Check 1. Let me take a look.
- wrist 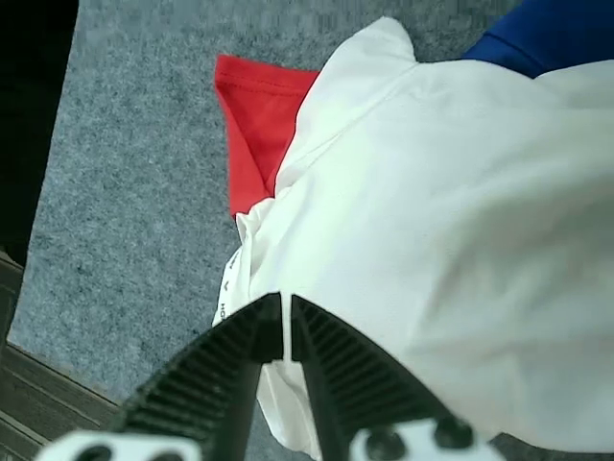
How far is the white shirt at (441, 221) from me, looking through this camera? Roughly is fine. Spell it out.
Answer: seventeen centimetres
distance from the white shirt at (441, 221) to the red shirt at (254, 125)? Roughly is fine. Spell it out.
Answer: fifteen centimetres
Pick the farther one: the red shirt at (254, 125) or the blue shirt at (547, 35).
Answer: the red shirt
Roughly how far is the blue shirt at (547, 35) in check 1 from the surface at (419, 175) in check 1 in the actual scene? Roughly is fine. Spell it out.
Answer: eleven centimetres
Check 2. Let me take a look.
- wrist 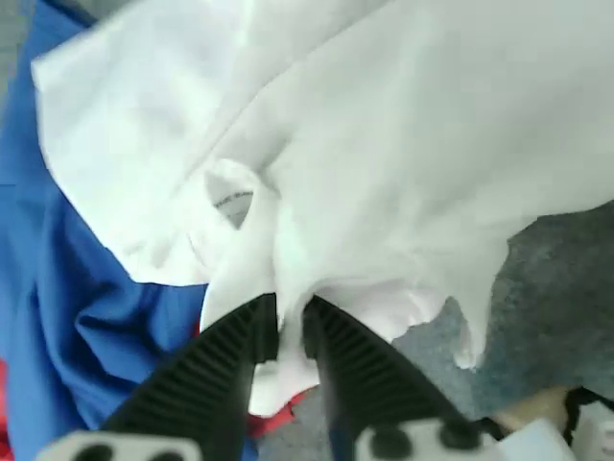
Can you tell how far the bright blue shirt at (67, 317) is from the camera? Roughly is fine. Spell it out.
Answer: eighteen centimetres
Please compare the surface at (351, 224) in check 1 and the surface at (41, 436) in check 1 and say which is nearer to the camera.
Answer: the surface at (351, 224) in check 1
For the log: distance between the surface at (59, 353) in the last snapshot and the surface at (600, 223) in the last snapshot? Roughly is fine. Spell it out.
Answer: twenty-four centimetres
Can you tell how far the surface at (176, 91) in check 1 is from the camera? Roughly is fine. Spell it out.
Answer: thirty centimetres
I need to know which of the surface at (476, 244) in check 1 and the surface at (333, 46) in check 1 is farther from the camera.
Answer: the surface at (333, 46) in check 1
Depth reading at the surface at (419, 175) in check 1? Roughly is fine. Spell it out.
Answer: eighteen centimetres
